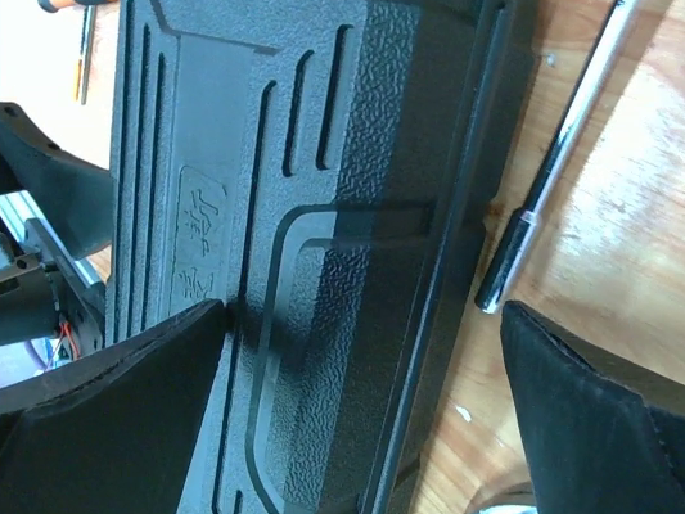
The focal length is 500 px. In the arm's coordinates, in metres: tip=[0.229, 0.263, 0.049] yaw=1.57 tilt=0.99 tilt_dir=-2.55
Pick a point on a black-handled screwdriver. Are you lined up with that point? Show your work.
Black-handled screwdriver: at (517, 231)
Where the gripper would land if it went straight down: (361, 313)
Error right in the picture ~ 0.035 m
Error up in the picture ~ 0.024 m
Picture right, in the arm's axes = (cos(yaw), sin(yaw)) = (cos(1.57), sin(1.57)) = (0.001, 1.000)
Picture up, in the arm's axes = (-sin(yaw), cos(yaw)) = (-1.000, 0.001)
Move = error right * picture right + error up * picture up = 0.035 * (0.001, 1.000) + 0.024 * (-1.000, 0.001) = (-0.024, 0.035) m
New position = tip + move = (0.229, 0.263) + (-0.024, 0.035) = (0.205, 0.298) m
Length of the move = sqrt((-0.024)**2 + 0.035**2) = 0.042 m
Lined up (within 0.02 m)? 0.042 >= 0.02, so no
